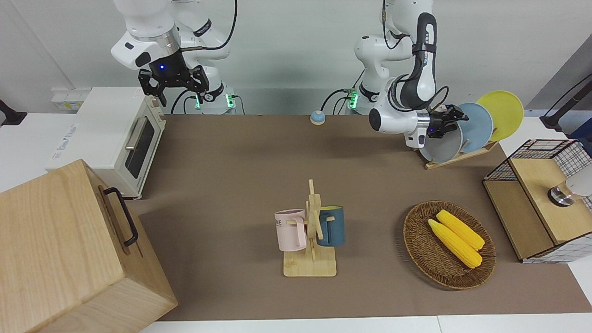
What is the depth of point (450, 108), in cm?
92.4
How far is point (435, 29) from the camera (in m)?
0.784
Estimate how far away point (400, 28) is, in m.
0.837
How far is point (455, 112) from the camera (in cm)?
92.2
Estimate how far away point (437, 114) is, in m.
0.929
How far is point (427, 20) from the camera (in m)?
0.773
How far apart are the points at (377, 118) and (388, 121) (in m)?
0.033
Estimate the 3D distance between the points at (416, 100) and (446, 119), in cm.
23.8
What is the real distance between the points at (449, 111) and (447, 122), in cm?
3.8
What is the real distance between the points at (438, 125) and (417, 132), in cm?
8.3
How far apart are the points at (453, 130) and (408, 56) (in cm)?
39.1
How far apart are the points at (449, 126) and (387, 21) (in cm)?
45.7
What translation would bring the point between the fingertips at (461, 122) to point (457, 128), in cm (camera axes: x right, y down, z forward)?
-0.9, 2.0, 1.3
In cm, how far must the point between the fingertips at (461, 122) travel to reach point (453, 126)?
2.7
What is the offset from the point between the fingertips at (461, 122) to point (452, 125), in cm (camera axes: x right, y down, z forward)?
-2.4, 0.8, 1.6
